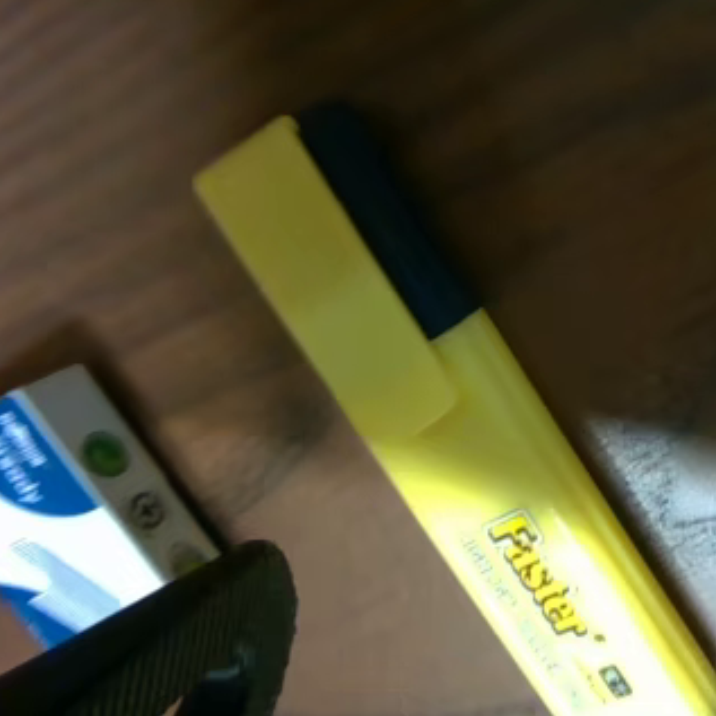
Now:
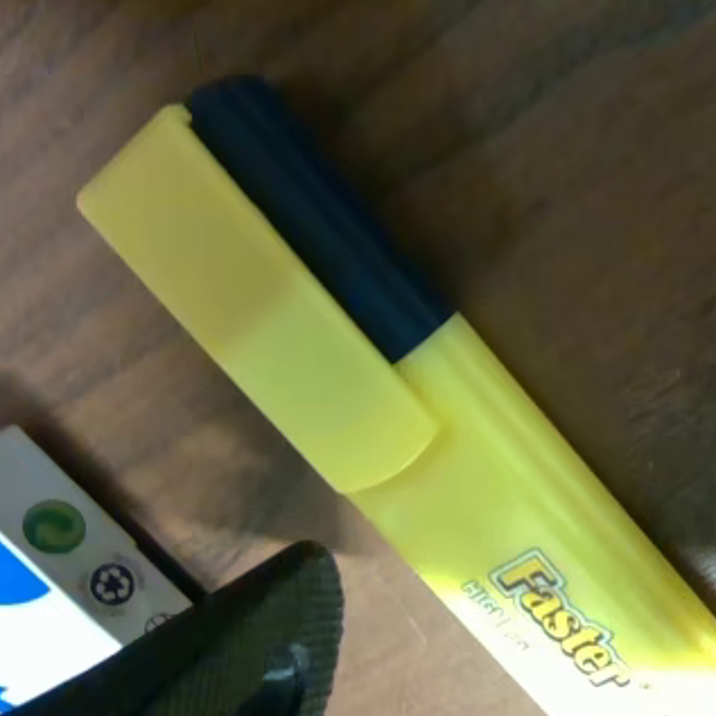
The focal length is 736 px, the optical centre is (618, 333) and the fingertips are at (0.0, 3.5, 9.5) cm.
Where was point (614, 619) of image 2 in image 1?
[580, 577]
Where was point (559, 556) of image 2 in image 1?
[541, 517]
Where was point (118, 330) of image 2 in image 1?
[187, 292]
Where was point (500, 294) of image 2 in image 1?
[515, 296]
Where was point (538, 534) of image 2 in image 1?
[526, 496]
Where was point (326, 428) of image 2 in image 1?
[369, 386]
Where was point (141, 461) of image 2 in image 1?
[184, 408]
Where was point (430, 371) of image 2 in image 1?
[456, 350]
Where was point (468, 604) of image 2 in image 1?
[460, 551]
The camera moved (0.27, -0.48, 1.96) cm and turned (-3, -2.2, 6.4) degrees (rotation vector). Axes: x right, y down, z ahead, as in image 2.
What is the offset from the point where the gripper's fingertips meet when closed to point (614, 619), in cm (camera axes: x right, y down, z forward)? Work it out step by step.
In image 1: (580, 577)
Lens distortion: small
Corrected for the turn = (580, 577) rotated by (3, 2.2, -6.4) degrees = (633, 536)
Shift in y = 536 - 619 = -83 px
Pixels from centre = 536 - 333 = 203 px
Depth = (focal length * move down - pixels from centre * move ahead) / shift = (736 * (-0.48) - 203 * 1.96) / (-83) = (-353.28 - 397.88) / (-83) = -751.16 / (-83) = 9.1 cm
Right of the camera = (x - centre x) * depth / focal length = (614 - 618) * 9.1 / 736 = 0.0 cm
Down from the camera = (y - centre y) * depth / focal length = (619 - 333) * 9.1 / 736 = 3.5 cm
Offset = (right, down, depth) - fingertips = (0.0, 3.5, 9.1) - (0.0, 3.5, 9.5) = (0.0, 0.0, -0.4) cm
Would the fingertips close on that exact spot? yes
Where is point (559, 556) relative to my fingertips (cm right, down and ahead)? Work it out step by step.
In image 1: (541, 517)
Lens distortion: small
Corrected for the turn = (541, 517) rotated by (3, 2.2, -6.4) degrees = (589, 482)
Shift in y = 482 - 556 = -74 px
Pixels from centre = 482 - 333 = 149 px
Depth = (focal length * move down - pixels from centre * move ahead) / shift = (736 * (-0.48) - 149 * 1.96) / (-74) = (-353.28 - 292.04) / (-74) = -645.32 / (-74) = 8.7 cm
Right of the camera = (x - centre x) * depth / focal length = (559 - 618) * 8.7 / 736 = -0.7 cm
Down from the camera = (y - centre y) * depth / focal length = (556 - 333) * 8.7 / 736 = 2.6 cm
Offset = (right, down, depth) - fingertips = (-0.7, 2.6, 8.7) - (0.0, 3.5, 9.5) = (-0.7, -0.9, -0.8) cm
Would the fingertips close on that exact spot? maybe
